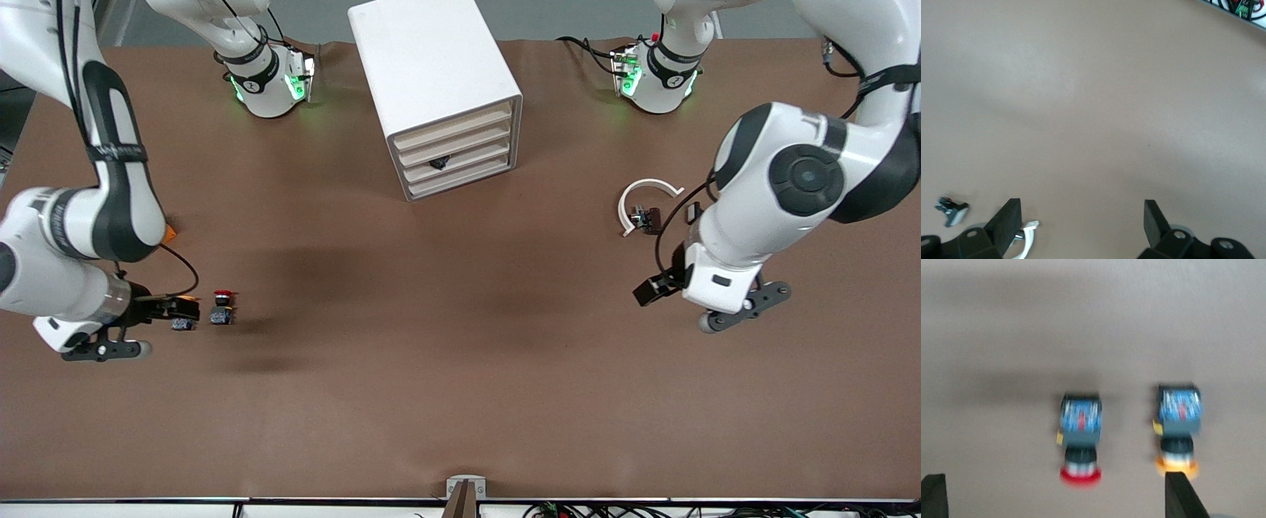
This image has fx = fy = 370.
lateral gap from the gripper to the orange-capped button at <1179, 433>: right: 10 cm
lens-to-orange-capped button at <1179, 433> distance: 33 cm
